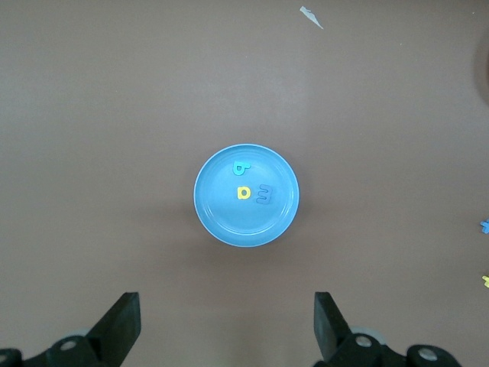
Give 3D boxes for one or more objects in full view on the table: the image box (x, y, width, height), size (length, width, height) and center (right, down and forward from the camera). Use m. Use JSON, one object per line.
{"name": "blue plate", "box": [194, 144, 106, 103], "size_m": [0.191, 0.189, 0.021], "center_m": [0.004, 0.024, 0.568]}

